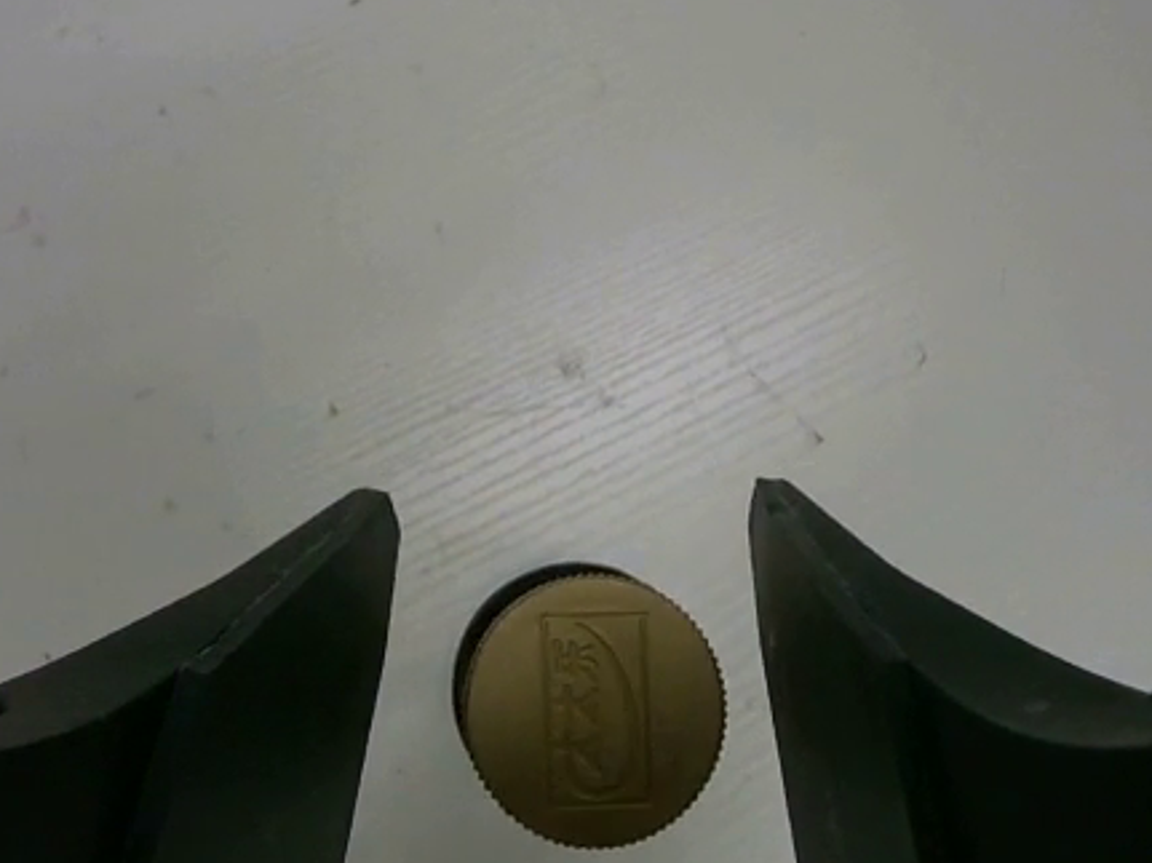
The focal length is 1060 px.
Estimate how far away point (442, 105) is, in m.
0.290
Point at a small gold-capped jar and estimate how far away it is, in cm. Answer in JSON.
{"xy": [586, 682], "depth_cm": 10.9}
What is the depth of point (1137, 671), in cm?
26.7
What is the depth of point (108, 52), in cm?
28.6
